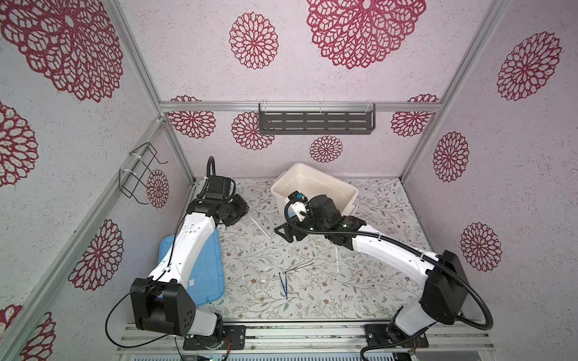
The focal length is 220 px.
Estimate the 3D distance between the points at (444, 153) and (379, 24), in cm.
58.3
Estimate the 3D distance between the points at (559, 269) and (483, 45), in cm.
73.4
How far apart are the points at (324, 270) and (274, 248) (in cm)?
23.1
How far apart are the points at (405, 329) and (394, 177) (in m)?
0.85
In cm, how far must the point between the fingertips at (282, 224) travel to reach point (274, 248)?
22.9
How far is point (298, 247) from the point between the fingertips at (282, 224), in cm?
23.2
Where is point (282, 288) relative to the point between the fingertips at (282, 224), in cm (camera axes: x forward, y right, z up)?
7.3, -0.1, -25.2
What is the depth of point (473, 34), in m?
0.77
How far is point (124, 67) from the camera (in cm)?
77.0
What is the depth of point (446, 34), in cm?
77.1
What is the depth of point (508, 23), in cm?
68.9
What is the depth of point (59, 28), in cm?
55.0
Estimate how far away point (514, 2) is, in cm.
67.6
